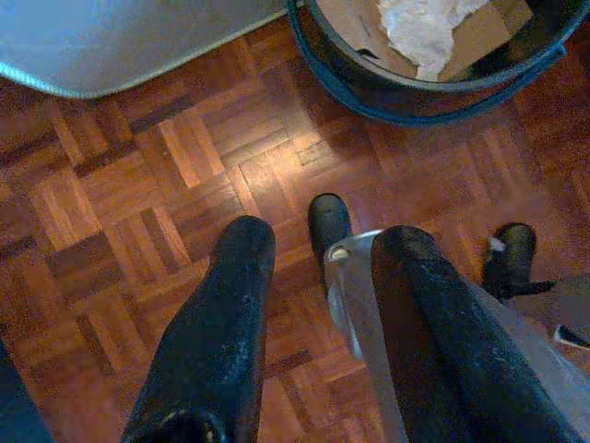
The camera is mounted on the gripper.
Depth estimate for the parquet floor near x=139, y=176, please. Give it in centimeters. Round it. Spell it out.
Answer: sixty-four centimetres
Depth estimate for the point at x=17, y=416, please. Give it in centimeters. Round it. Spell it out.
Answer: sixty-three centimetres
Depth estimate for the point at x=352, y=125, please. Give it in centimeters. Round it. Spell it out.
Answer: sixty-two centimetres
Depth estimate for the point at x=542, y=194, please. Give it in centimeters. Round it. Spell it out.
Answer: sixty-two centimetres
